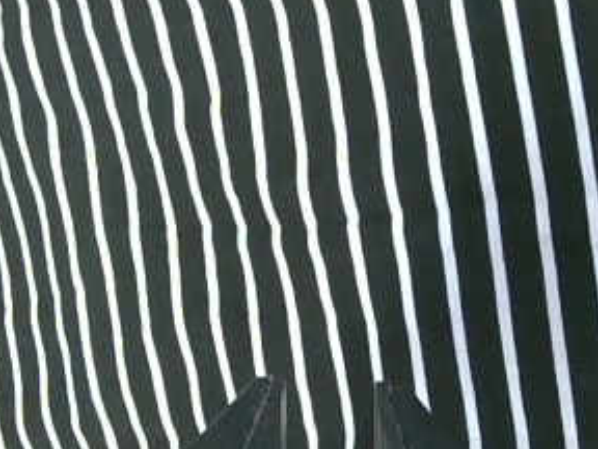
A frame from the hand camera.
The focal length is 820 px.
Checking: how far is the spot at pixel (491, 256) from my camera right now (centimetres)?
16.7 cm
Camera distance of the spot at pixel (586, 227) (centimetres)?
15.8 cm
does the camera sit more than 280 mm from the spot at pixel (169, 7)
No
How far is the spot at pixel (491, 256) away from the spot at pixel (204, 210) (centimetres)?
7.0 cm
